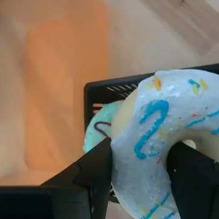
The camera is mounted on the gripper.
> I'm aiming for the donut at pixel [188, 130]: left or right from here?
Right
